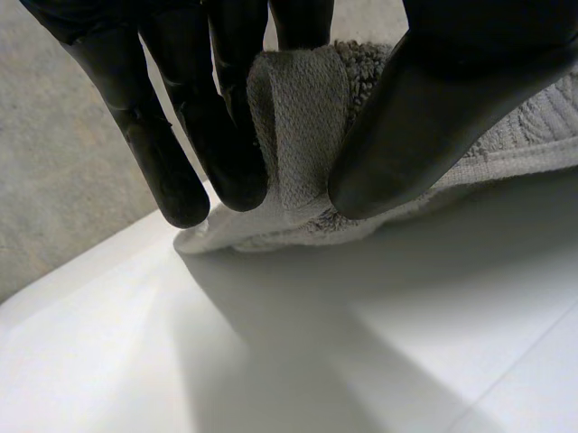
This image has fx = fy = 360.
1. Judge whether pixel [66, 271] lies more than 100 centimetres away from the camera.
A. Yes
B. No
B
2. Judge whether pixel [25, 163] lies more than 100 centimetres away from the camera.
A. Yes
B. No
B
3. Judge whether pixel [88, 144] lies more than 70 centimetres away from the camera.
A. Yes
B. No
B
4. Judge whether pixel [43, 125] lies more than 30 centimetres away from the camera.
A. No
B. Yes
B
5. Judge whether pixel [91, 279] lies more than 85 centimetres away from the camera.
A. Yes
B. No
B
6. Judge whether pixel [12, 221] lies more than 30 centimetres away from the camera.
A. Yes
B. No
A
